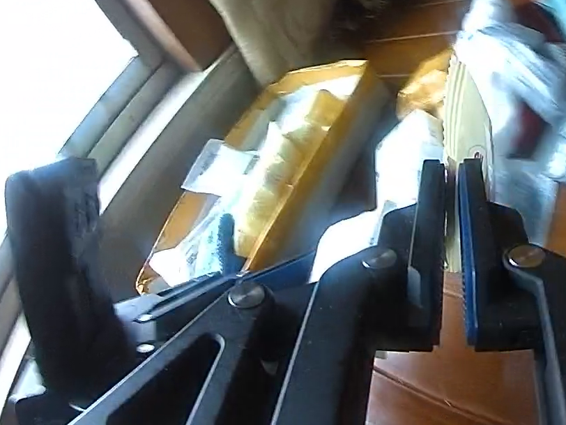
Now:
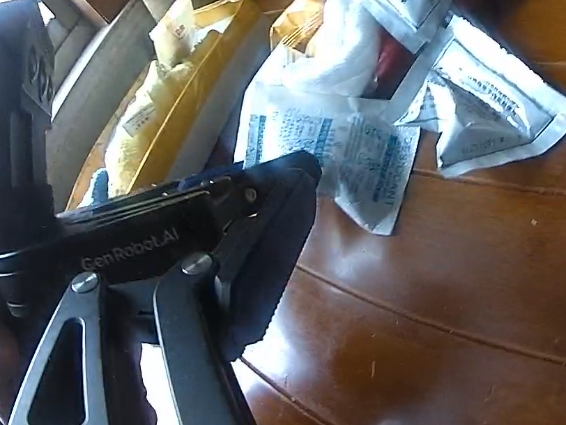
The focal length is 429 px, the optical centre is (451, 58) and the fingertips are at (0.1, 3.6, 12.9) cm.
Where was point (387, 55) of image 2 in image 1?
[525, 124]
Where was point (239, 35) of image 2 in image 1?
[361, 98]
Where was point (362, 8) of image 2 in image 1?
[510, 87]
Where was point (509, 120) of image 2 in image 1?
out of view
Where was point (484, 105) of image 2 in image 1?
out of view
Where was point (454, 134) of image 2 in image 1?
out of view
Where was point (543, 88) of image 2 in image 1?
out of view
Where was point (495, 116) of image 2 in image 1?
out of view
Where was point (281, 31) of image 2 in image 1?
[413, 97]
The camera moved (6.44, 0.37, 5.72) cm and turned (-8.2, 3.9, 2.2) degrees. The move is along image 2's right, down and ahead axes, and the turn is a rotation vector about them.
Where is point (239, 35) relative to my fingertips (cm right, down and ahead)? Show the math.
Match in image 1: (361, 98)
Lens distortion: too large to triangulate
Depth ≈ 31.5 cm
Right of the camera ≈ -17.1 cm
Down from the camera ≈ -1.8 cm
From the fingertips = (right, down, depth) − fingertips = (-17.1, -1.8, 31.5) − (0.1, 3.6, 12.9) = (-17.2, -5.4, 18.6) cm
Between the fingers? no
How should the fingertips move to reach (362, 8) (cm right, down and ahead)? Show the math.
Match in image 1: (510, 87)
Lens distortion: small
With the camera's turn undone = (510, 87) rotated by (8.2, -3.9, -2.2) degrees = (480, 24)
Disparity in x = 480 − 362 = 118 px
Pixels from centre = 480 − 451 = 29 px
Depth = (focal length × move right − pixels from centre × move ahead) / disparity = (429 × 6.44 − 29 × 5.72) / 118 = (2762.76 − 165.88) / 118 = 2596.88 / 118 = 22.0 cm
Right of the camera ≈ -4.7 cm
Down from the camera ≈ -2.6 cm
From the fingertips = (right, down, depth) − fingertips = (-4.7, -2.6, 22.0) − (0.1, 3.6, 12.9) = (-4.8, -6.2, 9.1) cm
Between the fingers? no
